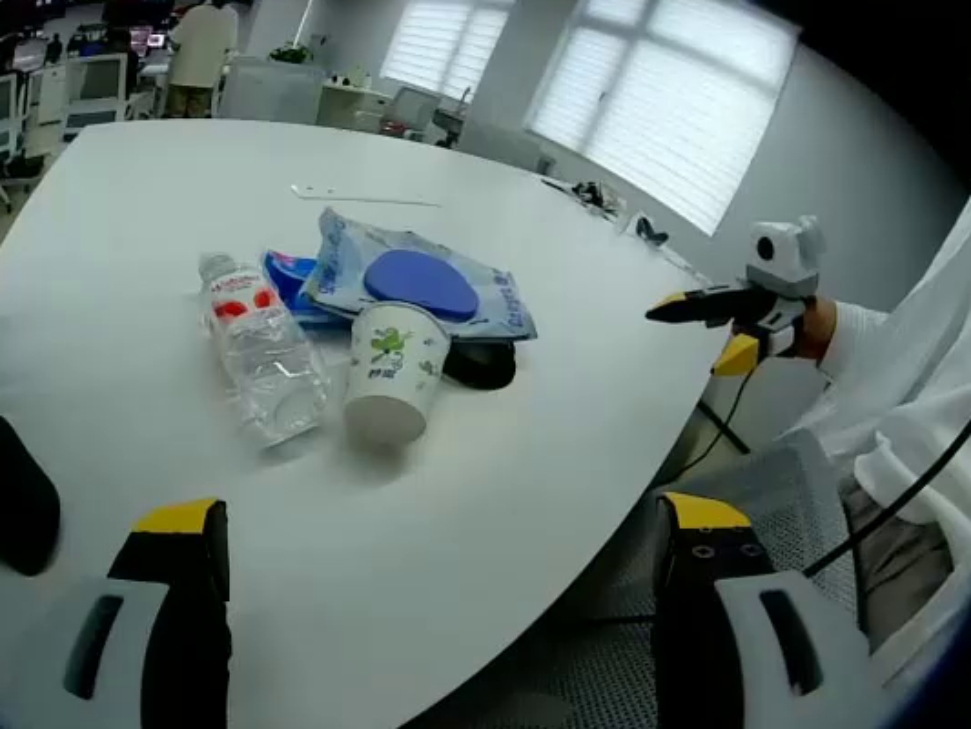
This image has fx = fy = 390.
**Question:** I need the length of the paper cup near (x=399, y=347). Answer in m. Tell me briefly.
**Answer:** 0.097m end to end.

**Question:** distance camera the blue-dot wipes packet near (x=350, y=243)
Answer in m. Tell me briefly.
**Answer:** Around 0.342m.

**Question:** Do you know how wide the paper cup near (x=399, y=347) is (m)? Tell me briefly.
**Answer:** 0.058m or so.

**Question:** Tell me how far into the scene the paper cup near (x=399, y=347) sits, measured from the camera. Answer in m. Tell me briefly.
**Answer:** Depth: 0.246m.

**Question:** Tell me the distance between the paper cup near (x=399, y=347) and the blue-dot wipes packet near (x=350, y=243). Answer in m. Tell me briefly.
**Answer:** About 0.146m, straight-line.

